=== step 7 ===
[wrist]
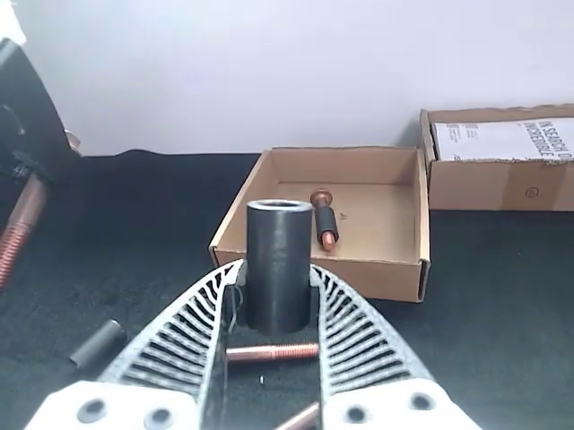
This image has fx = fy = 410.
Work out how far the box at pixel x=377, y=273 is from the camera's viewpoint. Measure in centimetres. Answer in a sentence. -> From the viewpoint of this photo, the box at pixel x=377, y=273 is 28.9 cm away.
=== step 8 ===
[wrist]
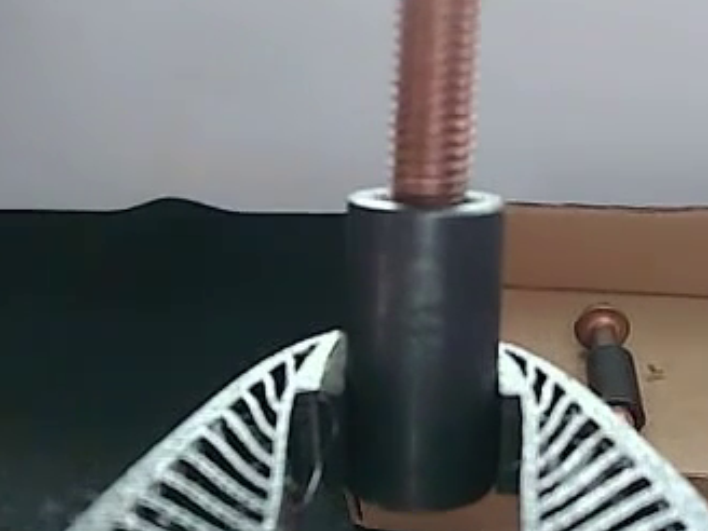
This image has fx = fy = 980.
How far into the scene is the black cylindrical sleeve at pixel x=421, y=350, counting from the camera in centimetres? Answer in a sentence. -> The range from the camera to the black cylindrical sleeve at pixel x=421, y=350 is 11.7 cm.
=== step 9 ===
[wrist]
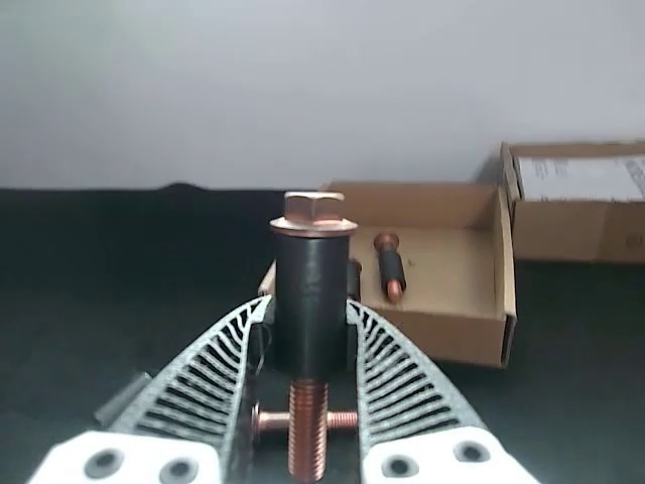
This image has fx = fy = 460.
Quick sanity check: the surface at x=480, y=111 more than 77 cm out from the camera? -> No
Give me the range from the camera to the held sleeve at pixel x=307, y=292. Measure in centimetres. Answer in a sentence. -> From the look of it, the held sleeve at pixel x=307, y=292 is 11.6 cm from the camera.
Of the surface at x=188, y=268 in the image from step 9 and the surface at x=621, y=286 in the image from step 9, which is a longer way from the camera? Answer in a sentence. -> Measured from the camera, the farther of the surface at x=188, y=268 in the image from step 9 and the surface at x=621, y=286 in the image from step 9 is the surface at x=188, y=268 in the image from step 9.
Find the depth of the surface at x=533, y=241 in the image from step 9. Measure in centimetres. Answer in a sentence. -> The distance from the camera to the surface at x=533, y=241 in the image from step 9 is 35.4 cm.
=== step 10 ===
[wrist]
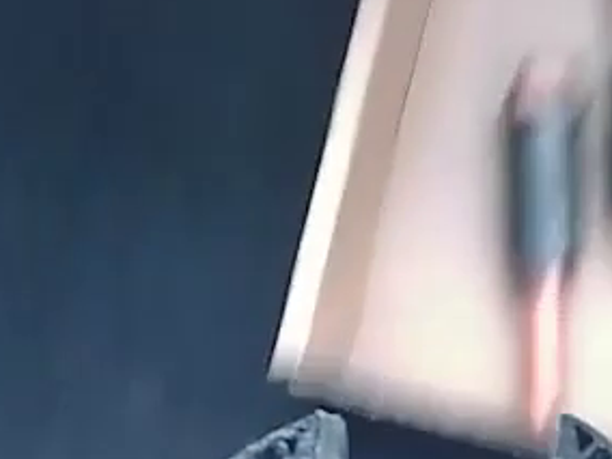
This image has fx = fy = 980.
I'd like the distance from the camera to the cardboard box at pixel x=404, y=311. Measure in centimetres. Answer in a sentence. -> The photo places the cardboard box at pixel x=404, y=311 at a depth of 23.6 cm.
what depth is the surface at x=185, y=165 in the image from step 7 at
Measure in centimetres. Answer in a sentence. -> The depth at the surface at x=185, y=165 in the image from step 7 is 54.5 cm.
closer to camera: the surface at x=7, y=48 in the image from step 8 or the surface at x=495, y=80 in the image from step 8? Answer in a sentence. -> Of the surface at x=495, y=80 in the image from step 8 and the surface at x=7, y=48 in the image from step 8, the one nearer the lens is the surface at x=495, y=80 in the image from step 8.
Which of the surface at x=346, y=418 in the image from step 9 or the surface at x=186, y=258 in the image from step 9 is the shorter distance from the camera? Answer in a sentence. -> Looking at the surface at x=346, y=418 in the image from step 9 and the surface at x=186, y=258 in the image from step 9, what sits nearer the lens is the surface at x=346, y=418 in the image from step 9.
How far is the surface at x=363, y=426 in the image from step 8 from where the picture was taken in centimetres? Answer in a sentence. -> The surface at x=363, y=426 in the image from step 8 has a depth from the camera of 12.2 cm.
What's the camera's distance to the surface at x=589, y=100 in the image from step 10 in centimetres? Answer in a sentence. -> The range from the camera to the surface at x=589, y=100 in the image from step 10 is 24.1 cm.
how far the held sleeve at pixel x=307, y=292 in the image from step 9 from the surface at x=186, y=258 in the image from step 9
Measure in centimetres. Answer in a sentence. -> The actual distance between the held sleeve at pixel x=307, y=292 in the image from step 9 and the surface at x=186, y=258 in the image from step 9 is close to 36.0 cm.
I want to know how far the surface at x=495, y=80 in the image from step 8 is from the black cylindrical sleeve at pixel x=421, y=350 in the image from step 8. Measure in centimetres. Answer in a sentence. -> The actual distance between the surface at x=495, y=80 in the image from step 8 and the black cylindrical sleeve at pixel x=421, y=350 in the image from step 8 is close to 38.6 cm.
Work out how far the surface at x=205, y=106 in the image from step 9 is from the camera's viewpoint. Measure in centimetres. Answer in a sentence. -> Relative to the camera, the surface at x=205, y=106 in the image from step 9 sits at a depth of 50.1 cm.
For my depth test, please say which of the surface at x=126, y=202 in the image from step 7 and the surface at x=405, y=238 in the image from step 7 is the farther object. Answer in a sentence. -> Given the surface at x=126, y=202 in the image from step 7 and the surface at x=405, y=238 in the image from step 7, the farther one from the lens is the surface at x=126, y=202 in the image from step 7.
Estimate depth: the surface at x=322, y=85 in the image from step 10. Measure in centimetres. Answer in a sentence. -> Looking through the camera, the surface at x=322, y=85 in the image from step 10 is about 26.7 cm away.
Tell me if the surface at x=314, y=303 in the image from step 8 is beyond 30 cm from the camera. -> Yes
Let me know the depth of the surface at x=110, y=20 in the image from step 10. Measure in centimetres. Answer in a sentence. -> From the look of it, the surface at x=110, y=20 in the image from step 10 is 28.6 cm from the camera.
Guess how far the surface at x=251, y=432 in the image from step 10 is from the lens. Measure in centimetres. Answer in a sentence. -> The z-distance from the camera to the surface at x=251, y=432 in the image from step 10 is 24.9 cm.
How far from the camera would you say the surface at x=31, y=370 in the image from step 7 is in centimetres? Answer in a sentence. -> The surface at x=31, y=370 in the image from step 7 lies at roughly 30.5 cm from the camera.
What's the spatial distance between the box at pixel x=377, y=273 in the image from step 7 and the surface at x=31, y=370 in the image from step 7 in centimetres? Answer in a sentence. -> The distance from the box at pixel x=377, y=273 in the image from step 7 to the surface at x=31, y=370 in the image from step 7 is 26.6 cm.
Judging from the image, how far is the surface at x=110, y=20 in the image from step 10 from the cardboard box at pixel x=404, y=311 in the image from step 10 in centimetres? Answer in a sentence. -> The surface at x=110, y=20 in the image from step 10 and the cardboard box at pixel x=404, y=311 in the image from step 10 are 12.1 cm apart.
